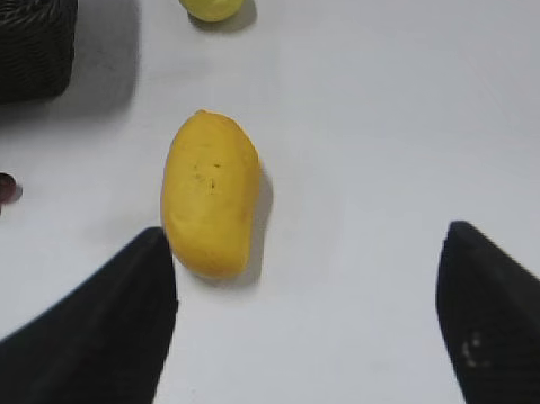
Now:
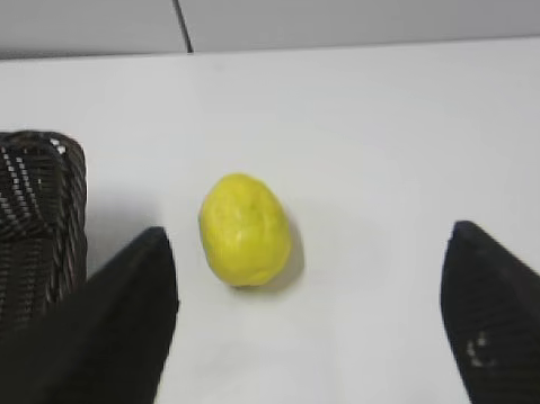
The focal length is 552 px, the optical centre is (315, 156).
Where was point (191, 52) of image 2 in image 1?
out of view
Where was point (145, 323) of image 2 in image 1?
on the gripper
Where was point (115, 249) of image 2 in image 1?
[101, 0]
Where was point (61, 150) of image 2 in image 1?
out of view
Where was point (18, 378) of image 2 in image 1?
on the gripper
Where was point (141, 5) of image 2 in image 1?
out of view
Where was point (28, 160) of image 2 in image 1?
out of view
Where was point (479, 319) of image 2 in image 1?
on the gripper
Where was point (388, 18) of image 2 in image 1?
out of view
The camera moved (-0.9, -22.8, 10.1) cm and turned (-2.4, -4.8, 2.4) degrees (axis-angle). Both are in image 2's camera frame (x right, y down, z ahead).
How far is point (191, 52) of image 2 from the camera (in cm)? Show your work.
In image 1: out of view, so can't triangulate
Depth ≈ 55.3 cm
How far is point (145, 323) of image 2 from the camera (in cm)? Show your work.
In image 1: it moves with the camera, so can't triangulate
Depth ≈ 10.5 cm
